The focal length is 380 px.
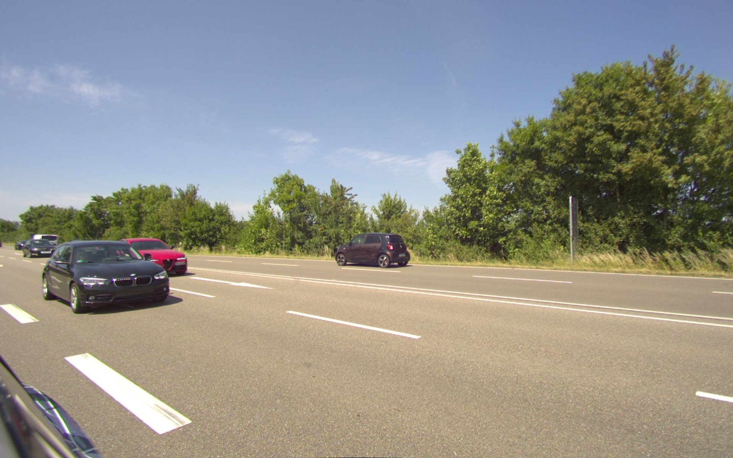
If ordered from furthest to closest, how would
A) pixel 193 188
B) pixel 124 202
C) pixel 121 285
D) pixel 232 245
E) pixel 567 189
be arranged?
pixel 124 202 > pixel 193 188 > pixel 232 245 > pixel 567 189 > pixel 121 285

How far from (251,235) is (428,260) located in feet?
73.6

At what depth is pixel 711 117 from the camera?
50.6 ft

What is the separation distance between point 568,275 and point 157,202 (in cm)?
5175

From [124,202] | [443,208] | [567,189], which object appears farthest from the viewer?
[124,202]

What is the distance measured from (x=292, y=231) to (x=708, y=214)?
82.2 ft

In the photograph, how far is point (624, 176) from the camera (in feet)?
53.6

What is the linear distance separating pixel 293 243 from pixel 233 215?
47.5ft

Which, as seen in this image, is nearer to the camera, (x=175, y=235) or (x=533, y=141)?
(x=533, y=141)

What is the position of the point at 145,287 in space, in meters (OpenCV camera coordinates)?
(-5.22, 1.42, 9.22)

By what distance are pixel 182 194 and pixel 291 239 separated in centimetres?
2044

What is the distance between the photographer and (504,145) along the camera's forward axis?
2121 centimetres

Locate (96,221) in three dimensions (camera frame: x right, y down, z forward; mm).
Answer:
(-46514, -981, 66966)

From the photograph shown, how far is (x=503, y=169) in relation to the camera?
23.3 m

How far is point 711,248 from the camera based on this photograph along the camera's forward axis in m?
14.9

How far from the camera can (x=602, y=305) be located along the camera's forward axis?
758 cm

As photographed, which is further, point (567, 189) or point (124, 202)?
point (124, 202)

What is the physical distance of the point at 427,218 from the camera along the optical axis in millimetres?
26004

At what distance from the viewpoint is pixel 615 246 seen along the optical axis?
17158 millimetres

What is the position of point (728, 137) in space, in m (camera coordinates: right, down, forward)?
(13.66, -3.24, 14.16)

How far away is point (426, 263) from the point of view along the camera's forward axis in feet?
51.1

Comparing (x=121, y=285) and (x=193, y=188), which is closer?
(x=121, y=285)

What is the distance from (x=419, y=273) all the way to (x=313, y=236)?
17106 millimetres
